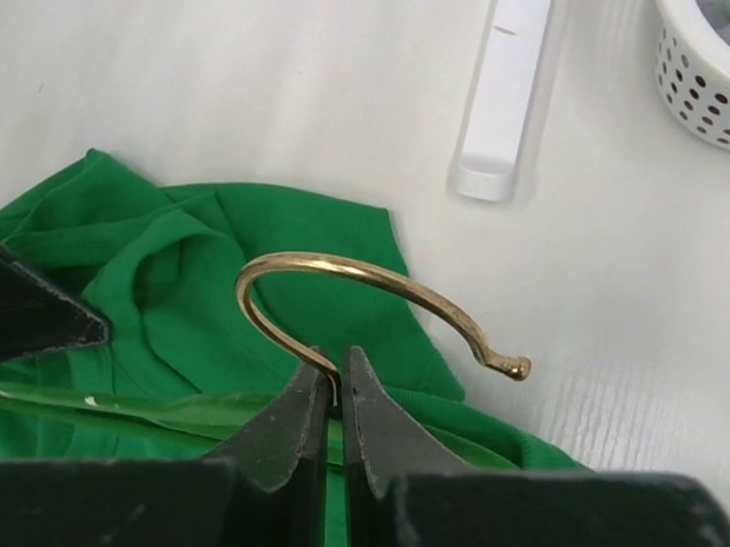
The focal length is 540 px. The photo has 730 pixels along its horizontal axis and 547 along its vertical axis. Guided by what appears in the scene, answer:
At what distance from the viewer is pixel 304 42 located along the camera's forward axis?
346 millimetres

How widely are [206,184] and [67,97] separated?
13.6 centimetres

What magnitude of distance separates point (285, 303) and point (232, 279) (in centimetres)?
3.2

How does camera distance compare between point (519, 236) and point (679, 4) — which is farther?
point (519, 236)

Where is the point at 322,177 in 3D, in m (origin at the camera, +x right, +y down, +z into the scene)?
(-0.025, -0.057, 0.323)

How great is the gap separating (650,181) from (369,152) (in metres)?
0.153

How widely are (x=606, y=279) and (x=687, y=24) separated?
12.1 centimetres

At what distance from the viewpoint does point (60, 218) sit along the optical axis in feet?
1.028

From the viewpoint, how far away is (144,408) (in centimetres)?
26.3

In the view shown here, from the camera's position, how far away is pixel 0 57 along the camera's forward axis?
390mm

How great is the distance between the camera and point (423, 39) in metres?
0.332

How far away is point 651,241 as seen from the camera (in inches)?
11.15

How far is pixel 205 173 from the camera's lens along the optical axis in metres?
0.338

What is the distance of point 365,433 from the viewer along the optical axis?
0.088 meters

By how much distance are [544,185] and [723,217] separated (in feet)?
0.295

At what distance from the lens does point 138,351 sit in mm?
280

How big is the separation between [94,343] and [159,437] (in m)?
0.059

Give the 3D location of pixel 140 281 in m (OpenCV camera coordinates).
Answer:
(-0.124, 0.004, 0.294)

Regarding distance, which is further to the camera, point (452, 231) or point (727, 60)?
point (452, 231)

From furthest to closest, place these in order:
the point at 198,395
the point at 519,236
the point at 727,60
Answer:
the point at 519,236
the point at 198,395
the point at 727,60

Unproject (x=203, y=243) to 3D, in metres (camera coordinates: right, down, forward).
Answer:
(-0.089, -0.016, 0.297)

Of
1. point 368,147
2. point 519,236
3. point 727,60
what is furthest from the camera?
point 368,147

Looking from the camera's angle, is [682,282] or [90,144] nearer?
[682,282]
